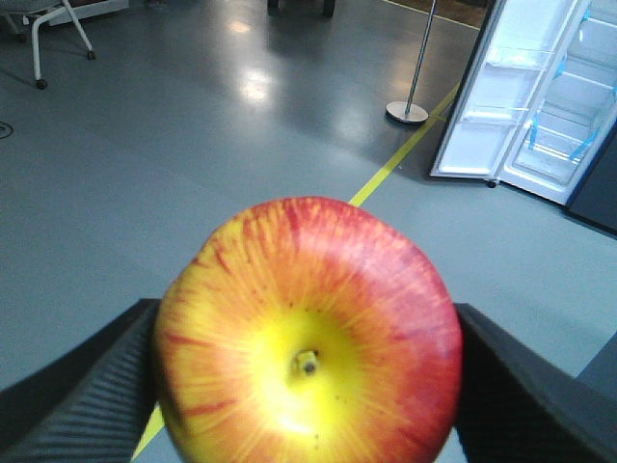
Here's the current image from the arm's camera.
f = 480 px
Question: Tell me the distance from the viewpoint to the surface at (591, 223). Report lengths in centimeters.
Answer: Estimated at 239.0 cm.

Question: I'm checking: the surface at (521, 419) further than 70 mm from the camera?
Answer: yes

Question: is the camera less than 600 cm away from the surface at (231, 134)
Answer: yes

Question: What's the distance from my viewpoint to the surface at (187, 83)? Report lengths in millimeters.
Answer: 2973 mm from the camera.

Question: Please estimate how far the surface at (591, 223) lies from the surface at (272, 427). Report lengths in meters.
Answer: It comes to 2.701 m.

